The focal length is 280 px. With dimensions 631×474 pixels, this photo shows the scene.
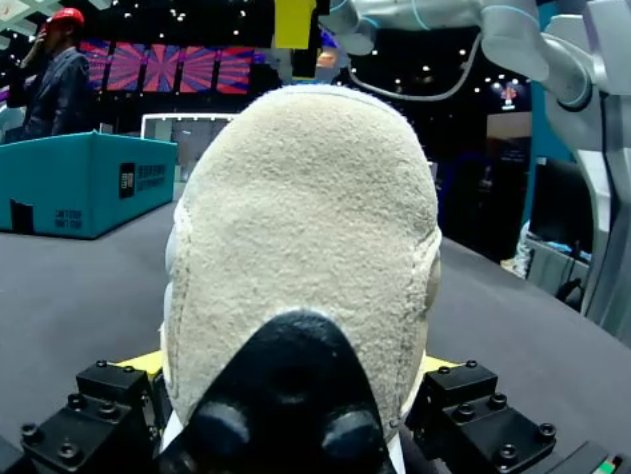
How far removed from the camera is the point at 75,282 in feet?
0.594

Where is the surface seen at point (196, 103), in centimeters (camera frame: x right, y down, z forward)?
(-220.3, -256.4, 459.7)

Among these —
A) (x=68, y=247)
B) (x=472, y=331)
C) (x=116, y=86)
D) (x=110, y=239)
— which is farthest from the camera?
(x=116, y=86)

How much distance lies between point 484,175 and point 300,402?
499.0 centimetres

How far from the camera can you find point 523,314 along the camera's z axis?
0.233 metres

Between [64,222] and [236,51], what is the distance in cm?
566.7

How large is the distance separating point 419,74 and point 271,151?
567.2 centimetres

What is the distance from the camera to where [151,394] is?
65 mm

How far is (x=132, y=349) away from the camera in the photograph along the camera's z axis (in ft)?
0.424

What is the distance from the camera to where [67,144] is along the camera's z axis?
243 millimetres

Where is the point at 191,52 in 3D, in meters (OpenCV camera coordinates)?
(-2.305, -3.589, 4.205)

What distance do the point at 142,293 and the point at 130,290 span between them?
0.042ft

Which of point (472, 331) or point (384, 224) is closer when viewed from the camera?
point (384, 224)

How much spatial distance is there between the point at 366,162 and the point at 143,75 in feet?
19.767

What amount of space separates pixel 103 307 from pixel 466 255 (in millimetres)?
505

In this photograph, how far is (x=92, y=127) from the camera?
3.914 m

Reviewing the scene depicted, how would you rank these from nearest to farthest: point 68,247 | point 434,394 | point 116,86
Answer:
point 434,394, point 68,247, point 116,86

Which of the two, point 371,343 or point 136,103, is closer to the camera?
point 371,343

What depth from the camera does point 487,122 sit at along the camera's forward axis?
3855mm

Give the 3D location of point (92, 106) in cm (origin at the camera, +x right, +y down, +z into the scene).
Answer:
(-426.7, -264.5, 378.1)

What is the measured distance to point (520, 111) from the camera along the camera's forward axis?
3.242 meters

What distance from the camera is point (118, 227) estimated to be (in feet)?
1.173

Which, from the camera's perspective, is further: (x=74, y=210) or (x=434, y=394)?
(x=74, y=210)
